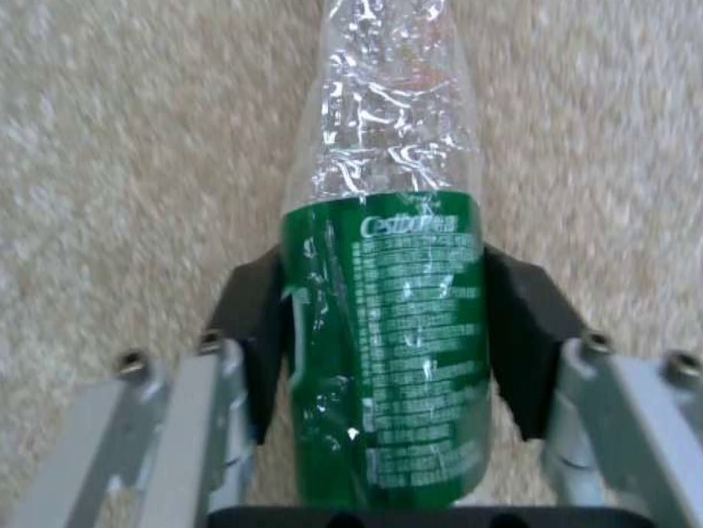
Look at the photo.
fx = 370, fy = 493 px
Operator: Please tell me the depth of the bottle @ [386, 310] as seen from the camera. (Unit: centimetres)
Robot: 9.7 cm
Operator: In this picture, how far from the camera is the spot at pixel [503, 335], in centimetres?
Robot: 11.0 cm
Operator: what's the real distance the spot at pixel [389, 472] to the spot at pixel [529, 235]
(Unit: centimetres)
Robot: 12.7 cm
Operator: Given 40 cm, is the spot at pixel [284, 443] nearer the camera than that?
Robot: yes
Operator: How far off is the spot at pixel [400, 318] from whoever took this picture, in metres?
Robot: 0.097 m
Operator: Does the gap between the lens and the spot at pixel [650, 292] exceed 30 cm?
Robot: no
